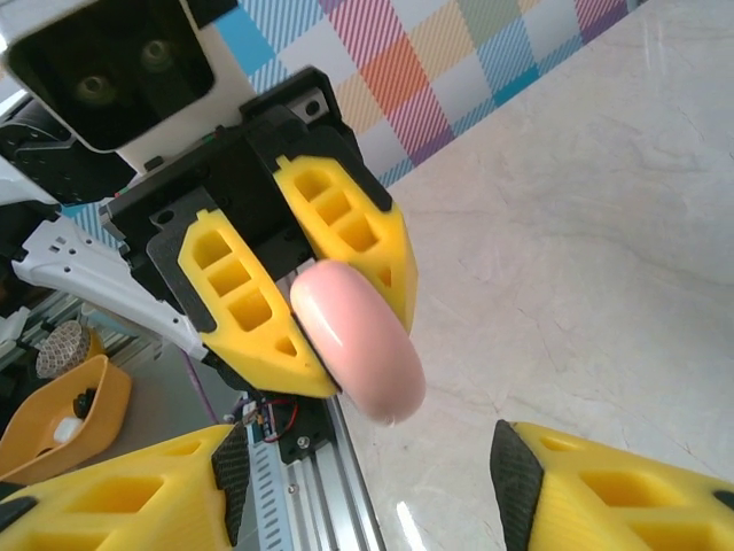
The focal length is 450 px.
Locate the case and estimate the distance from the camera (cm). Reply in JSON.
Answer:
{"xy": [358, 339], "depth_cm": 10.8}

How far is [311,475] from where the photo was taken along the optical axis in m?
0.486

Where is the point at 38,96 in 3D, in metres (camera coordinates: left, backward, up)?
(0.077, -0.106, 0.043)

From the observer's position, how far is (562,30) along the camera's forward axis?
739 mm

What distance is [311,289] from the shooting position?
11.4 cm

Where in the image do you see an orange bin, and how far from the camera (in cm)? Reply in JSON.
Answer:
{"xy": [57, 425], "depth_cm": 79.1}

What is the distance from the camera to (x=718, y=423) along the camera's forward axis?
1.093ft

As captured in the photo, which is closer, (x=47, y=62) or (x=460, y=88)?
(x=47, y=62)

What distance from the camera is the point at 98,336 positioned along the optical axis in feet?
2.954

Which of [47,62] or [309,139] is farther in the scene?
[309,139]

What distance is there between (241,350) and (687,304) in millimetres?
419

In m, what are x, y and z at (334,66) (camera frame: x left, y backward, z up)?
(0.040, -0.662, 0.311)

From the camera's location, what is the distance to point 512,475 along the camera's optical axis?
0.267ft

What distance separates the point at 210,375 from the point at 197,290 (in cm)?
60.3

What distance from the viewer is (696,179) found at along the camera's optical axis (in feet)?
1.511

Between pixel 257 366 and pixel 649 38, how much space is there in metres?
0.757

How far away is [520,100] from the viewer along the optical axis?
0.697 meters

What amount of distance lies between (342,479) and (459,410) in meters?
0.141
